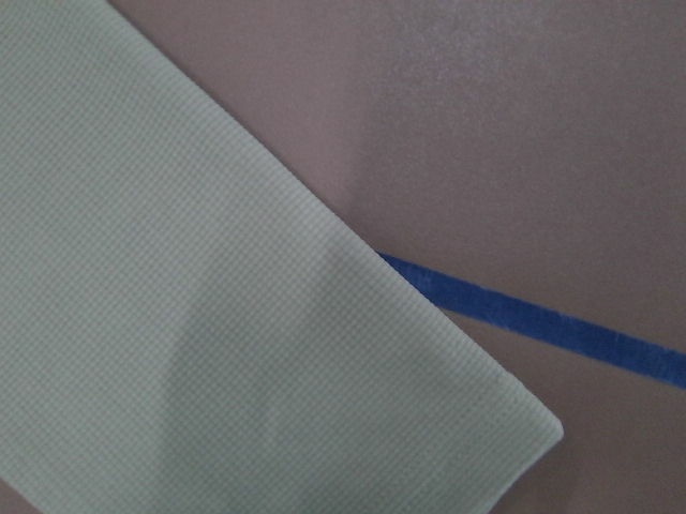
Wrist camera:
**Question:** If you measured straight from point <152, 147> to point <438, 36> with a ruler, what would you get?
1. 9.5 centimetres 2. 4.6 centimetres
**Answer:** 1

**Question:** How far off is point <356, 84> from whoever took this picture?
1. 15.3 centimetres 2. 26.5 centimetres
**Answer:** 1

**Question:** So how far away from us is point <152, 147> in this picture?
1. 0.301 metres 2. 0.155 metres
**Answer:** 2

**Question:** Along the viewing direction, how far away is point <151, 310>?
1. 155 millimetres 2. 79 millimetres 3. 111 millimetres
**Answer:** 1

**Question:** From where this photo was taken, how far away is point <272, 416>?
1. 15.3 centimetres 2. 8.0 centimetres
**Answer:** 1

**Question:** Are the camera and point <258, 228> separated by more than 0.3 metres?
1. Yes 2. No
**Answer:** 2

